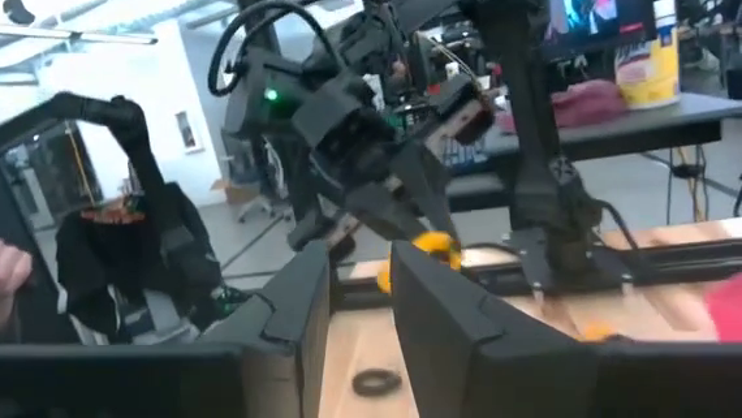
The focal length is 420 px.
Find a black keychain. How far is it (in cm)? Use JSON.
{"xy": [374, 379], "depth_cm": 50.8}
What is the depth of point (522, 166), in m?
0.566
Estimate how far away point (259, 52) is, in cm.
35.0
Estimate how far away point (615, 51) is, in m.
0.899
